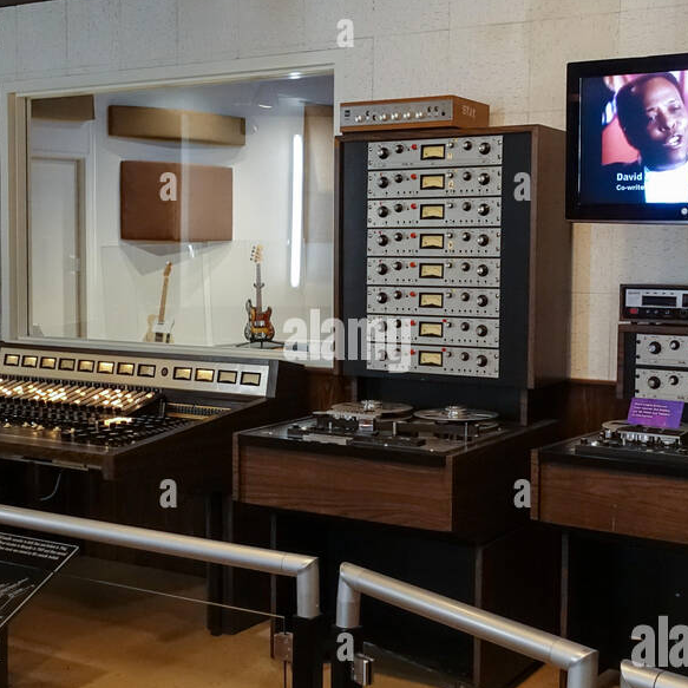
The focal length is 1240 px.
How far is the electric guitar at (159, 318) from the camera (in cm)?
562.1
